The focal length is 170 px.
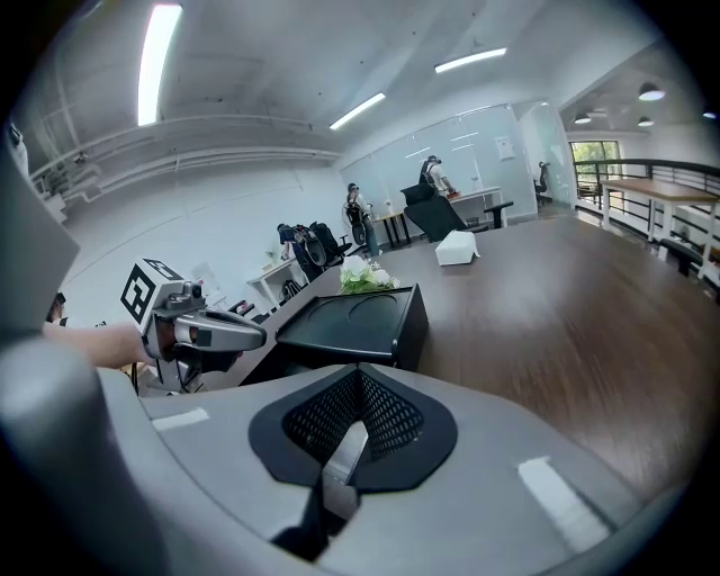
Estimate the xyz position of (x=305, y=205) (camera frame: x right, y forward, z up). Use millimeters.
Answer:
(-1312, 3671, 1828)

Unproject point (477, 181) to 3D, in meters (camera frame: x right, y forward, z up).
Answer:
(2.239, 2.622, 1.966)

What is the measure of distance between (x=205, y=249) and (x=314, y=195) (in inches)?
109.12

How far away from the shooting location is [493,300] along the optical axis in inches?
10.53

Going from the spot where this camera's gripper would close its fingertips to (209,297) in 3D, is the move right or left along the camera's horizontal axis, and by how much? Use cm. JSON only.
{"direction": "left", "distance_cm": 225.5}

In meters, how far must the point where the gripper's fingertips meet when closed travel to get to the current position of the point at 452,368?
0.167

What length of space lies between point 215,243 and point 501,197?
486.0 cm

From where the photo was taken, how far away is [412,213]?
128.7 cm

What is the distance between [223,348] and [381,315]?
20.9 cm

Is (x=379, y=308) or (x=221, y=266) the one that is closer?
(x=379, y=308)

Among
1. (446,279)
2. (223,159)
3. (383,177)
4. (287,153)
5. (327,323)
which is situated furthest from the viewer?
(383,177)

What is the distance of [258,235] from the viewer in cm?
277.7

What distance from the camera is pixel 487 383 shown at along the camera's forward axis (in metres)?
0.156

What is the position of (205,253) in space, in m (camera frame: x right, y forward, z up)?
(-2.391, 2.044, 0.455)

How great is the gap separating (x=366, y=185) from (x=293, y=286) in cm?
306.4

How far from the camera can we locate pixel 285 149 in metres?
2.616

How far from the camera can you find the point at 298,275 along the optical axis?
10.429 ft

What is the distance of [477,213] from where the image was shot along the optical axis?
2.896 meters

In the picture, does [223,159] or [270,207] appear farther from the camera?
[270,207]

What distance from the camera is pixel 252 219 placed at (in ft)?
8.854

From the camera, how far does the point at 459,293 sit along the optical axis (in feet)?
1.090

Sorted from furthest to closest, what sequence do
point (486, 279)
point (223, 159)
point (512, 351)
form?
1. point (223, 159)
2. point (486, 279)
3. point (512, 351)

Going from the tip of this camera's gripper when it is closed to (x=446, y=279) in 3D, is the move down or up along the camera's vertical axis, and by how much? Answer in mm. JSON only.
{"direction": "up", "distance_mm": 63}

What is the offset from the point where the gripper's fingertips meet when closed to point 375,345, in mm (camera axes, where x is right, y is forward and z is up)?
(23, 92, -23)

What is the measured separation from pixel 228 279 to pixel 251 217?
3.950 feet

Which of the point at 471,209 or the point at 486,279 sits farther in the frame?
the point at 471,209

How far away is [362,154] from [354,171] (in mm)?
476
